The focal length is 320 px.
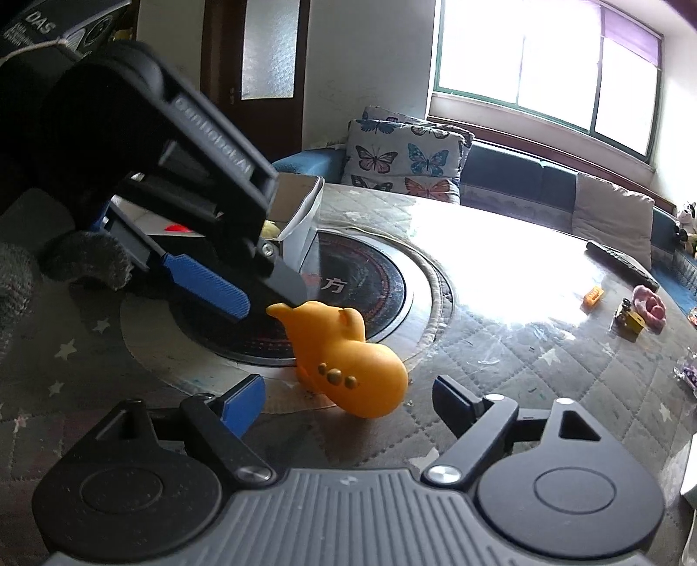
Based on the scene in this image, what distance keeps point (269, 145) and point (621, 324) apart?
232.4 cm

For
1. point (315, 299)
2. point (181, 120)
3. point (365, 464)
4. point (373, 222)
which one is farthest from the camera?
point (373, 222)

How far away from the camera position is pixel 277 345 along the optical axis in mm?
233

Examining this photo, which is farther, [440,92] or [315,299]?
[440,92]

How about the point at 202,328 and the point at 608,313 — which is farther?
the point at 608,313

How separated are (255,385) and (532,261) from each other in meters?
0.40

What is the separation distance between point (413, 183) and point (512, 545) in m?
1.58

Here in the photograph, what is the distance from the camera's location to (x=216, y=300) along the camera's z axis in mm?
166

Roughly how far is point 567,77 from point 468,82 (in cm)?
87.8

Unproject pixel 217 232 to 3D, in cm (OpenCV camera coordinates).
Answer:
(-5.0, -2.6, 11.5)

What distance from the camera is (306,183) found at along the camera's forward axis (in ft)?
1.21

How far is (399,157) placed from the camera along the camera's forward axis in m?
1.46

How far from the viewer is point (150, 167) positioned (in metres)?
0.08

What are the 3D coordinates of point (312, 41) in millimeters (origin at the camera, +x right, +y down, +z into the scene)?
(-222, -1602, 1511)

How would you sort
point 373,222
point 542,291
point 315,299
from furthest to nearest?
point 373,222 > point 542,291 > point 315,299

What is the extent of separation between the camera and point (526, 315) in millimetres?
280

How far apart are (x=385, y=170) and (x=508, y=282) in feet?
4.31

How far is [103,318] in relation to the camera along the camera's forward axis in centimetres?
22.8

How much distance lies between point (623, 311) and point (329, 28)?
2.09m

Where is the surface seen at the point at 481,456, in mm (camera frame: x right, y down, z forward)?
(30, 35, 62)

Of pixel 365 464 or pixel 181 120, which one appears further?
pixel 365 464

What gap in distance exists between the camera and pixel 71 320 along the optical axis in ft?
0.72

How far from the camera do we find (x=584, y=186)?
138.5cm
